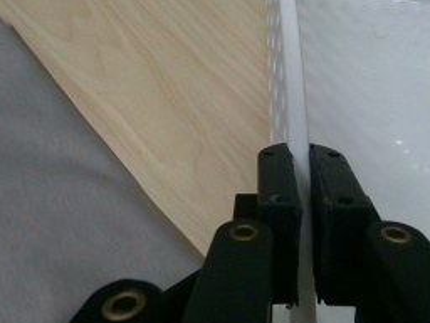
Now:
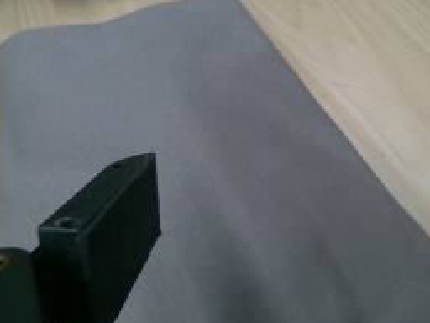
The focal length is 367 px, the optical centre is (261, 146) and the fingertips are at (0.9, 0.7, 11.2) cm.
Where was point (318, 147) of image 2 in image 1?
[66, 159]
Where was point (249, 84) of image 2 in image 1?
out of view
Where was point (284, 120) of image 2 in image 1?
[31, 140]
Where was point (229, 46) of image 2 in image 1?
out of view
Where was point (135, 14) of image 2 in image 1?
out of view
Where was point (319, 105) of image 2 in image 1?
[81, 116]
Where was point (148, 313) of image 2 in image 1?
out of view
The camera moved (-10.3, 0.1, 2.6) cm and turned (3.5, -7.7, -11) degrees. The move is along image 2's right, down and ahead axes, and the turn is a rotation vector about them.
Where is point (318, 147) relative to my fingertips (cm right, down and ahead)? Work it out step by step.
In image 1: (66, 159)
Lens distortion: small
With the camera's turn undone = (66, 159) rotated by (-3.5, 7.7, 11) degrees = (124, 149)
Shift in x = 124 - 318 = -194 px
Pixels from centre = 124 - 261 = -137 px
Depth = (focal length * move right - pixels from centre * move ahead) / shift = (367 * (-10.3) - (-137) * 2.6) / (-194) = (-3780.1 - (-356.2)) / (-194) = -3423.9 / (-194) = 17.6 cm
Right of the camera = (x - centre x) * depth / focal length = (318 - 261) * 17.6 / 367 = 2.7 cm
Down from the camera = (y - centre y) * depth / focal length = (147 - 146) * 17.6 / 367 = 0.0 cm
From the fingertips = (right, down, depth) - fingertips = (2.7, 0.0, 17.6) - (0.9, 0.7, 11.2) = (1.8, -0.7, 6.4) cm
Between the fingers? no
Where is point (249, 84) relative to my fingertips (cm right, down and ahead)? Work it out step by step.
In image 1: out of view, so can't triangulate
Depth by eye: about 18.5 cm
Right of the camera = (x - centre x) * depth / focal length = (249 - 261) * 18.5 / 367 = -0.6 cm
Down from the camera = (y - centre y) * depth / focal length = (84 - 146) * 18.5 / 367 = -3.1 cm
From the fingertips = (right, down, depth) - fingertips = (-0.6, -3.1, 18.5) - (0.9, 0.7, 11.2) = (-1.5, -3.8, 7.3) cm
Between the fingers? no
